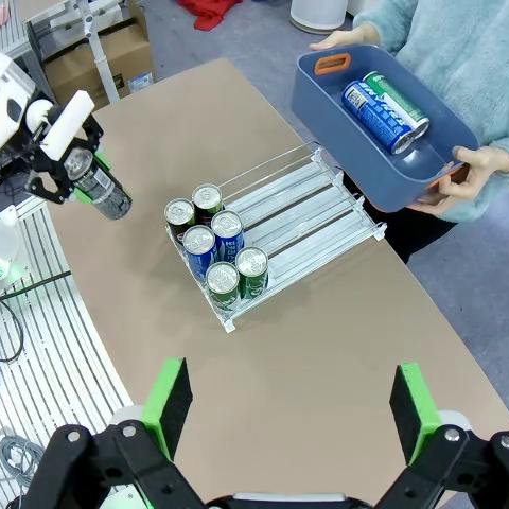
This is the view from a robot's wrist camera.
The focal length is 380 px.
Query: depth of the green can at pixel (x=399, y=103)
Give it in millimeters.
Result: 570
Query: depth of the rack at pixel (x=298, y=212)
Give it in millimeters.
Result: 788
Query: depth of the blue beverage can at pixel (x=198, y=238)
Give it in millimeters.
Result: 598
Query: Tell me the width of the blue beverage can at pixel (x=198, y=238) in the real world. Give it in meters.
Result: 0.048
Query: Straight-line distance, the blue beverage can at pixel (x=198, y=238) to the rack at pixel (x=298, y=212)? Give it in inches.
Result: 10.3
